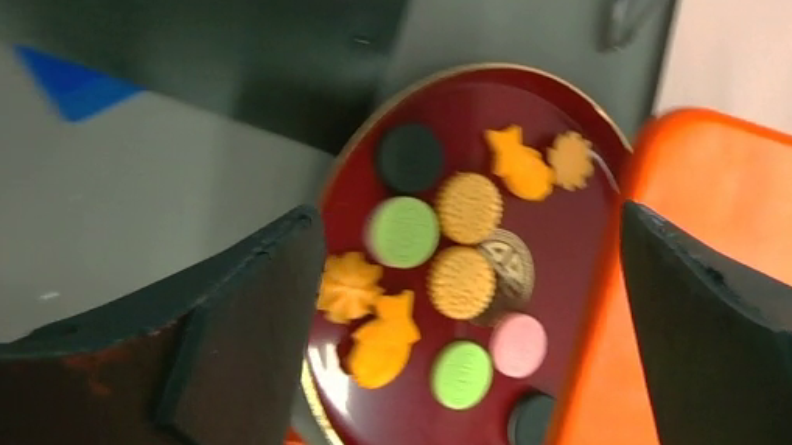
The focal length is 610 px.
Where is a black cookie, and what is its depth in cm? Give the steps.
Location: (411, 151)
Endpoints: (409, 125), (409, 193)
Size in the image = 193 - 125 = 68 px
True size ≈ 4.4 cm
Depth = focal length · true size / size in the image = 610 · 4.4 / 68 = 39.5 cm
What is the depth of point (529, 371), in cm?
44.4
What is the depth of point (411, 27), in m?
0.413
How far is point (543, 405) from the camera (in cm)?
44.3
